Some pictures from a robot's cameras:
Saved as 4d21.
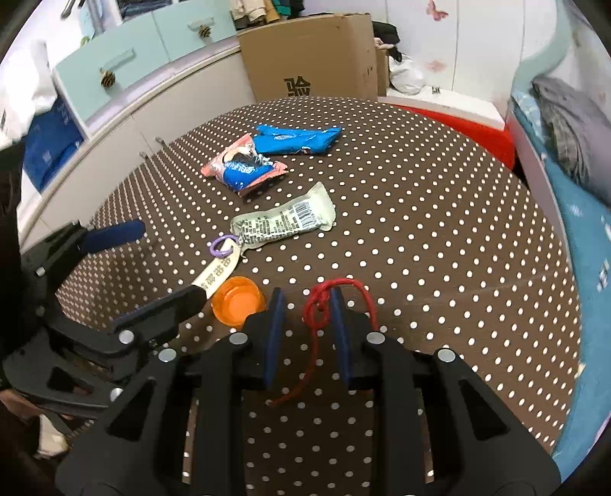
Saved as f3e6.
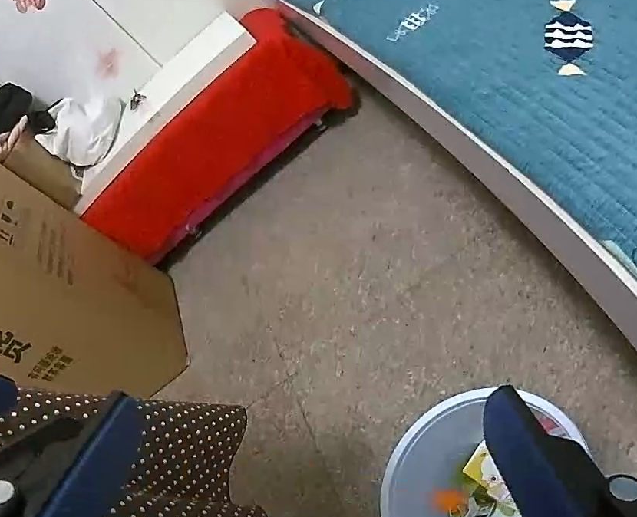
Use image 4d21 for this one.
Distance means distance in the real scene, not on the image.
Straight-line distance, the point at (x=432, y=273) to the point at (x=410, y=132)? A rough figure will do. 160 millimeters
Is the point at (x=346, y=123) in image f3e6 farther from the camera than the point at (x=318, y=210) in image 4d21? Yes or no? Yes
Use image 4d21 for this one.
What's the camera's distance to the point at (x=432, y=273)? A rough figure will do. 124 millimeters
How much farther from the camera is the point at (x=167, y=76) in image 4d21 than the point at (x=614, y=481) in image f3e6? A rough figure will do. 510 millimeters
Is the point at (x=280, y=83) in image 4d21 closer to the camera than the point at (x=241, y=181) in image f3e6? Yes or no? Yes
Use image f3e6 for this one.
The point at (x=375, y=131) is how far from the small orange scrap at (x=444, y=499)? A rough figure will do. 931 millimeters
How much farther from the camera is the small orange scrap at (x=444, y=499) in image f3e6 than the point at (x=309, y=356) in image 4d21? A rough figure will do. 509 millimeters
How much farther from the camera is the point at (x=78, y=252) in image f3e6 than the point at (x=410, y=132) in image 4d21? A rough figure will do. 859 millimeters
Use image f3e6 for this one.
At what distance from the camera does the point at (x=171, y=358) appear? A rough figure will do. 1166 millimeters
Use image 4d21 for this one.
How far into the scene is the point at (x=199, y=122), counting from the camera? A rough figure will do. 687 millimeters
